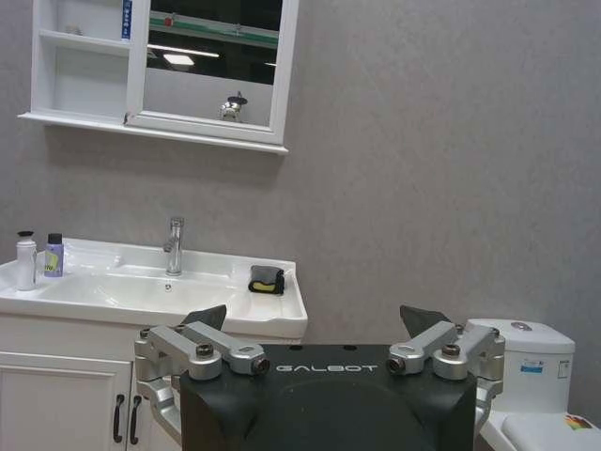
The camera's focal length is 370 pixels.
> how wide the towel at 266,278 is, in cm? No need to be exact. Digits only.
11
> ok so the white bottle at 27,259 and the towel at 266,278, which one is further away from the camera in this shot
towel
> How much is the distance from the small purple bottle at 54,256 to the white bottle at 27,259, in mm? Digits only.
125
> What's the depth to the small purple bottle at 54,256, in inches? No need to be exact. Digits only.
40
